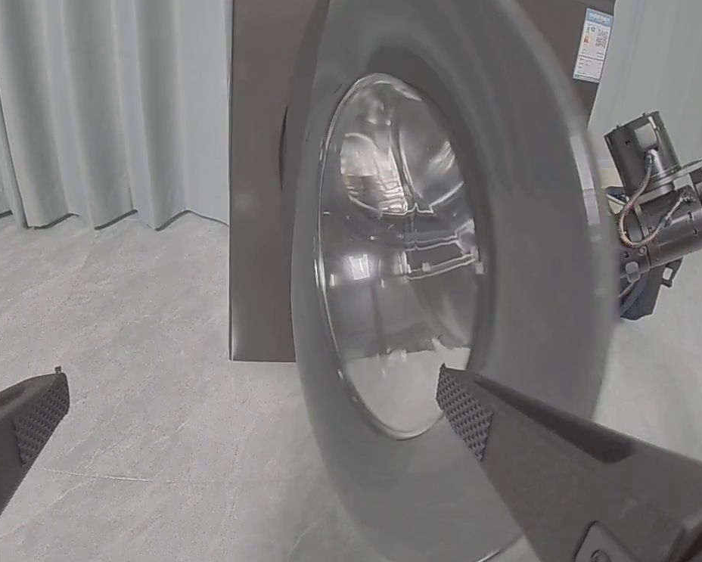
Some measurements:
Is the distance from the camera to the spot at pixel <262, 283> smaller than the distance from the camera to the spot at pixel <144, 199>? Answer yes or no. yes
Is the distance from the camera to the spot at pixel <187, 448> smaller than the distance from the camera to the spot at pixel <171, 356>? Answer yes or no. yes
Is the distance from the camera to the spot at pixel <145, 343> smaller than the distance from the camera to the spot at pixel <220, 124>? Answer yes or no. yes
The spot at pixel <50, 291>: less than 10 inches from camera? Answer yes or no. no
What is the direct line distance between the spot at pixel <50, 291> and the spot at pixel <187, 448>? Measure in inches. roughly 21.3 inches
